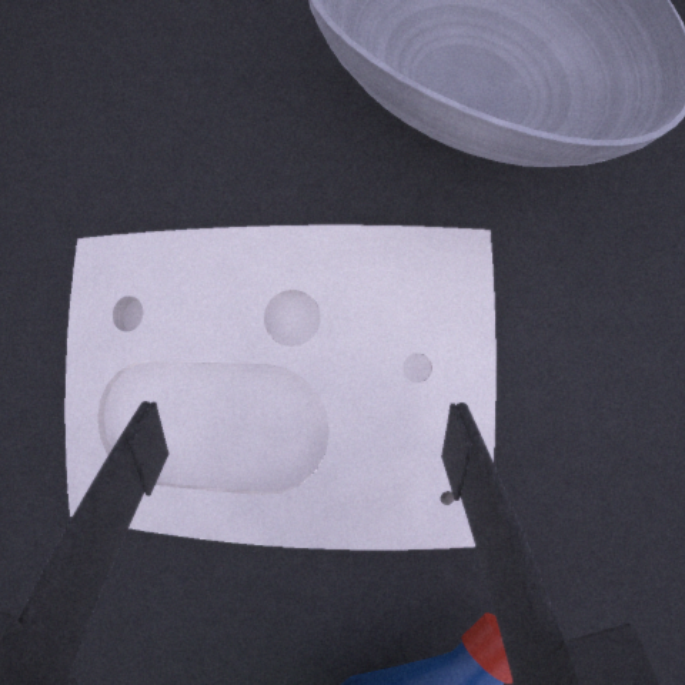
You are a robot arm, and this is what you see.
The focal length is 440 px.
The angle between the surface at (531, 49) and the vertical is 47 degrees.
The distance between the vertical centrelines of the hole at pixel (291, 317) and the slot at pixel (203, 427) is 0.056 m.
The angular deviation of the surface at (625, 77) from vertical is 32 degrees.
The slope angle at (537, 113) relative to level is 41 degrees.
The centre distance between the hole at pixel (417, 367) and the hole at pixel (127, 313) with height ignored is 0.122 m.
